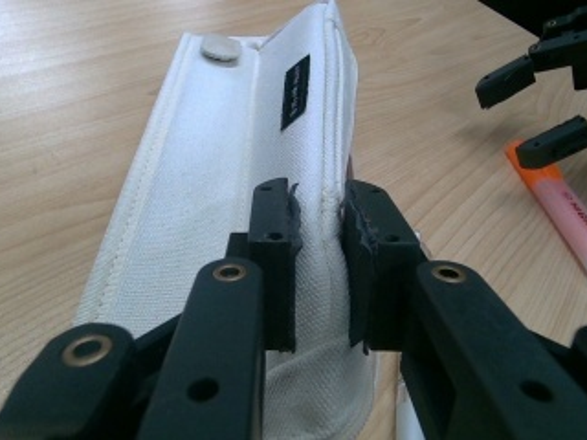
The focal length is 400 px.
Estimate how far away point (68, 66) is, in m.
0.244
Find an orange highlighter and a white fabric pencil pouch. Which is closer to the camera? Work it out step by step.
Orange highlighter: at (575, 228), depth ≈ 25.6 cm
White fabric pencil pouch: at (217, 175), depth ≈ 20.4 cm
Depths: 20.4 < 25.6
Closer: white fabric pencil pouch
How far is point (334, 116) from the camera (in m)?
0.146
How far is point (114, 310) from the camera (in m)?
0.158
